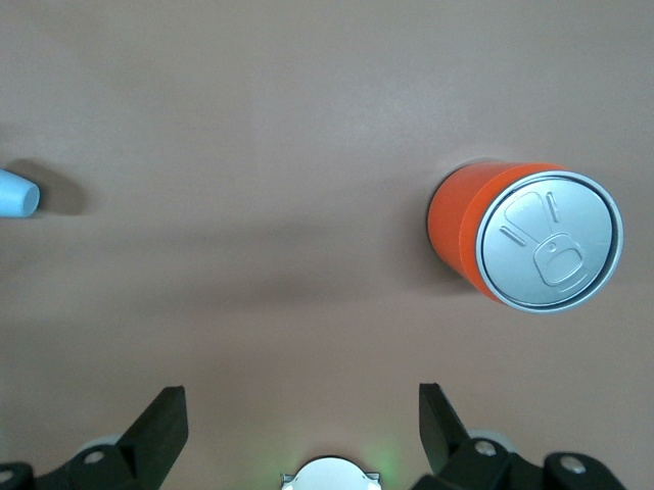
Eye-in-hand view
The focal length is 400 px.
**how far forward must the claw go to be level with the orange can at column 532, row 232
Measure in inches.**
10.8 in.

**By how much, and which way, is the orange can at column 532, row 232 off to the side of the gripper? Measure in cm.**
For the orange can at column 532, row 232: 23.8 cm to the right.

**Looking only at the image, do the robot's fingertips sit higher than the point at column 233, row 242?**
No.

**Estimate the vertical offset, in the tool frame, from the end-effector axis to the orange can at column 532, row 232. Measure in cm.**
In the gripper's frame, the vertical correction needed to align with the orange can at column 532, row 232 is 4.4 cm up.

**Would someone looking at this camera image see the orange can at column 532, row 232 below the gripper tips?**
No.

